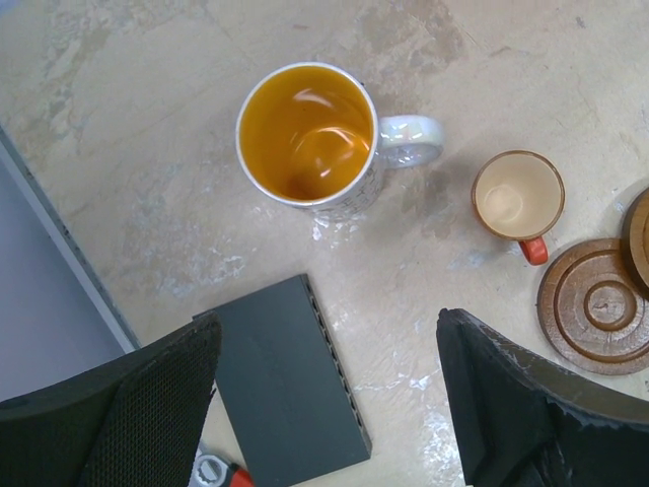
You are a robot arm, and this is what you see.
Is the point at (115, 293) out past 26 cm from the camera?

Yes.

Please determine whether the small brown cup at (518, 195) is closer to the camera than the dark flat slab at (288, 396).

Yes.

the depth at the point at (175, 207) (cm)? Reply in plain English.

Measured from the camera, the point at (175, 207) is 40.4 cm away.

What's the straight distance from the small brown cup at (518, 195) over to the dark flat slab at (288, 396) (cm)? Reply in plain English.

The small brown cup at (518, 195) and the dark flat slab at (288, 396) sit about 23.6 cm from each other.

